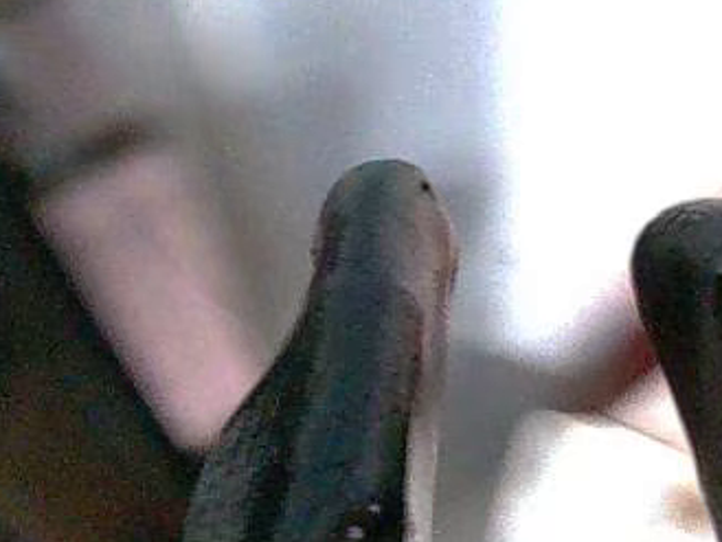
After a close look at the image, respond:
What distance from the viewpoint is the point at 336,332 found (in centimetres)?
6.7

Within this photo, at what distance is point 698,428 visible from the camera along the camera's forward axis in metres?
0.082

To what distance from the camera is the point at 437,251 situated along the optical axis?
0.085 metres

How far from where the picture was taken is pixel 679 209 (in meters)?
0.101
